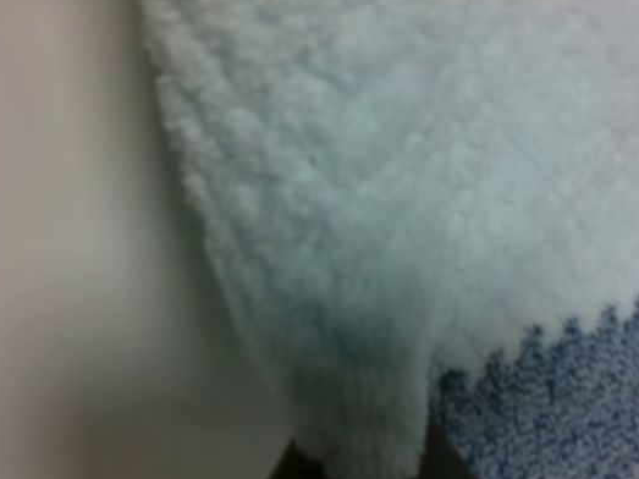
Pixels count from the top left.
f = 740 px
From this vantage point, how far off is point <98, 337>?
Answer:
~16.0 cm.
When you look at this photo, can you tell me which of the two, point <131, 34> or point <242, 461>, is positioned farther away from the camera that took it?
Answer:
Point <242, 461>.
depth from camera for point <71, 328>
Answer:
~15.8 cm.
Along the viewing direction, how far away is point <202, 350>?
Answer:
~16.3 cm.
